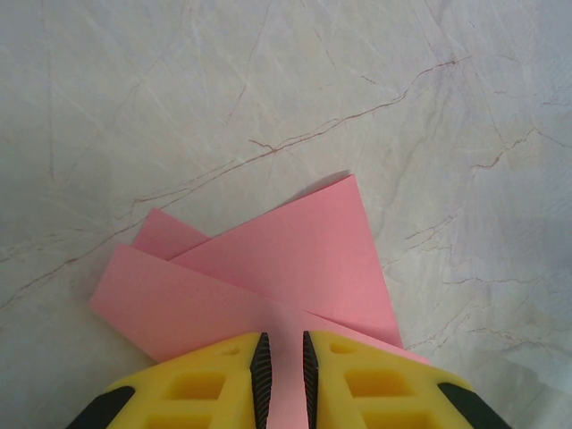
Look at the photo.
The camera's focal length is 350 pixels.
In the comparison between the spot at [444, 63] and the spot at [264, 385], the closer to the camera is the spot at [264, 385].
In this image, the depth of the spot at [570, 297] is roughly 0.230 meters.
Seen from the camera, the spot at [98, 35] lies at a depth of 0.070 meters.
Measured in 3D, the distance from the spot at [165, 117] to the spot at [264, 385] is 0.067 meters.
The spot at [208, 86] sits 0.083 meters from the camera.
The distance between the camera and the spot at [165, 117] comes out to 0.078 meters.
